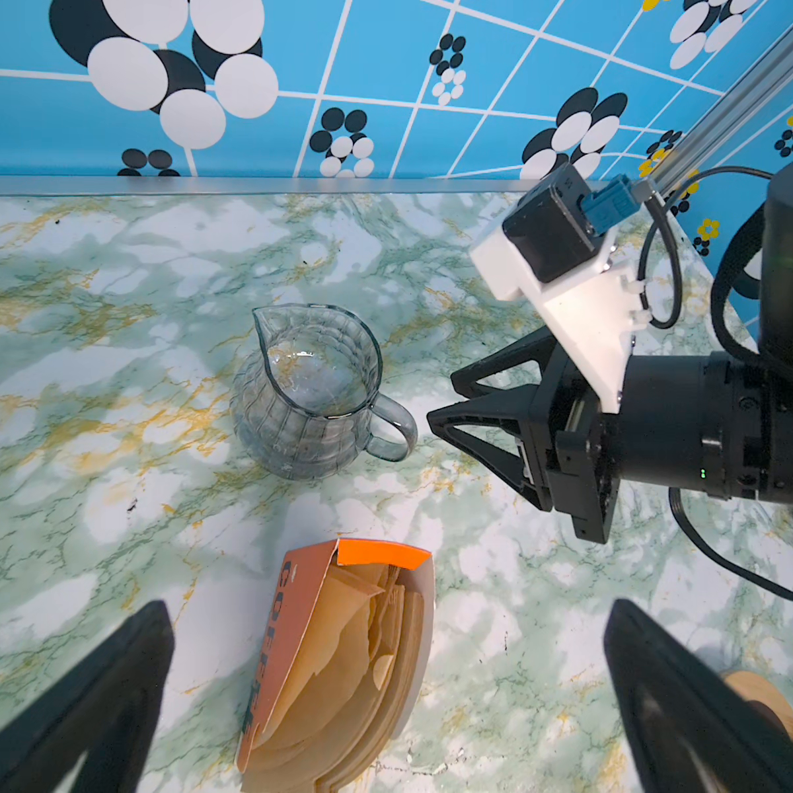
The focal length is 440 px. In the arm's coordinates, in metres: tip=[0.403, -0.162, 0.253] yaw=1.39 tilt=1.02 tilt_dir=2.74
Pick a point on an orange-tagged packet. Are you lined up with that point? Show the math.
Orange-tagged packet: at (343, 673)
Where the gripper would land if lowered straight down: (264, 634)
Offset right in the picture ≈ 0.032 m
Offset up in the picture ≈ -0.016 m
Picture right, in the arm's axes = (cos(yaw), sin(yaw)) = (cos(1.39), sin(1.39)) = (0.180, 0.984)
Picture up, in the arm's axes = (-sin(yaw), cos(yaw)) = (-0.984, 0.180)
Move = offset right · picture right + offset up · picture up = 0.032 · (0.180, 0.984) + (-0.016) · (-0.984, 0.180) = (0.022, 0.029) m
Target = tip + move = (0.403, -0.162) + (0.022, 0.029) = (0.425, -0.133) m
Length of the move = √(0.022² + 0.029²) = 0.036 m
Lined up (within 0.02 m)? 0.036 ≥ 0.02, so no
